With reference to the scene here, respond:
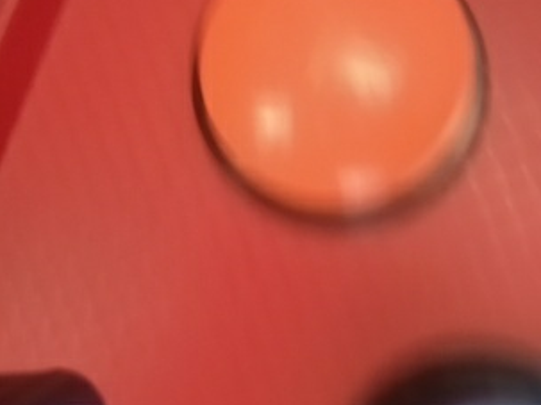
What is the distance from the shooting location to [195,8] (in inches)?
7.76

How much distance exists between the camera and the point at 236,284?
192 millimetres

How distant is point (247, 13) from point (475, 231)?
95 mm

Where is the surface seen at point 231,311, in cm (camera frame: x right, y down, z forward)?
(-1.3, 3.5, 19.3)

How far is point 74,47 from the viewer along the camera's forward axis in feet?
0.667

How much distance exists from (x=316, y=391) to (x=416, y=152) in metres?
0.084

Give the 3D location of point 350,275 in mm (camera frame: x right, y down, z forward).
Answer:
(25, 23, 186)

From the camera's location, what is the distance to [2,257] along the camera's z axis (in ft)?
0.673

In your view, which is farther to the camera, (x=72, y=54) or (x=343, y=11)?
(x=72, y=54)

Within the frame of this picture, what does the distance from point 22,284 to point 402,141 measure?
13.5cm

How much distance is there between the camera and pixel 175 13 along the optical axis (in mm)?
198

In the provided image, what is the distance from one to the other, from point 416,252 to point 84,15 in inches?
5.34

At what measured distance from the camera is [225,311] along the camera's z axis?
19.3 centimetres

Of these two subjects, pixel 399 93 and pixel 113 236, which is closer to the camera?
pixel 399 93

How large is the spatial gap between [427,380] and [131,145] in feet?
0.400

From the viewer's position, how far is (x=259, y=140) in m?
0.160

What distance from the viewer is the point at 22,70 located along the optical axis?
7.85 inches

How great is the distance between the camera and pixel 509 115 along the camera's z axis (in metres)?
0.179

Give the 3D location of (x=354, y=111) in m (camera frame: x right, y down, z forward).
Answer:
(0.022, -0.024, 0.156)

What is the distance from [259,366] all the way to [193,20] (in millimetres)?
115
